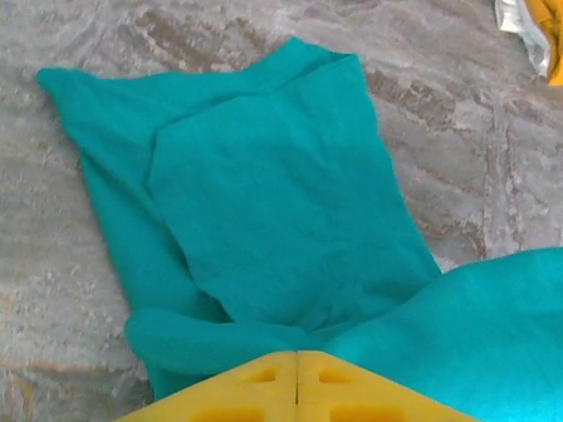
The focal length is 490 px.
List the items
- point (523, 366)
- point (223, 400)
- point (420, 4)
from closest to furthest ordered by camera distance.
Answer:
point (223, 400)
point (523, 366)
point (420, 4)

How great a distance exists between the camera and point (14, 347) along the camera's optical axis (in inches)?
9.39

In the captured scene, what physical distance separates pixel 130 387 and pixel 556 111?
48.2cm

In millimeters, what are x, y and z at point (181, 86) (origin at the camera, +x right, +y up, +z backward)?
(-64, 81, -316)

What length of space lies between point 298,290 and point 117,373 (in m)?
0.11

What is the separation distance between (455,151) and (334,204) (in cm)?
14.9

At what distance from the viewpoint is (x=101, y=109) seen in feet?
0.93

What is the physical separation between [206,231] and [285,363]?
0.684 ft

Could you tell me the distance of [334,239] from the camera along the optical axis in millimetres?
323

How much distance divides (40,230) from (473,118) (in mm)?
364

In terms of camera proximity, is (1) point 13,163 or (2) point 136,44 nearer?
(1) point 13,163

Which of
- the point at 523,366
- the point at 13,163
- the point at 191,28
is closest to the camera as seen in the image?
the point at 523,366

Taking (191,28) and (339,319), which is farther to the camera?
(191,28)

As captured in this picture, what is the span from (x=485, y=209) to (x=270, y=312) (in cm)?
22.4

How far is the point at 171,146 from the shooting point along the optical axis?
0.29 meters

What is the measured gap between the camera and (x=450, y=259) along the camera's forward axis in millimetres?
375

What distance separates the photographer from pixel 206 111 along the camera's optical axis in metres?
0.31

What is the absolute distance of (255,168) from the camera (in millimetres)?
315

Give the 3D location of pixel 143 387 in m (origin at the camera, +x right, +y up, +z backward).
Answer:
(-0.071, -0.091, -0.257)

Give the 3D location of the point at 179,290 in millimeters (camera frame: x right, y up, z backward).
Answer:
(-56, -43, -272)

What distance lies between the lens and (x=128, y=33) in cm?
31.8

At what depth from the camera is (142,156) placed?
284mm

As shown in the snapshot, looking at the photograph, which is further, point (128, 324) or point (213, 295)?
point (213, 295)
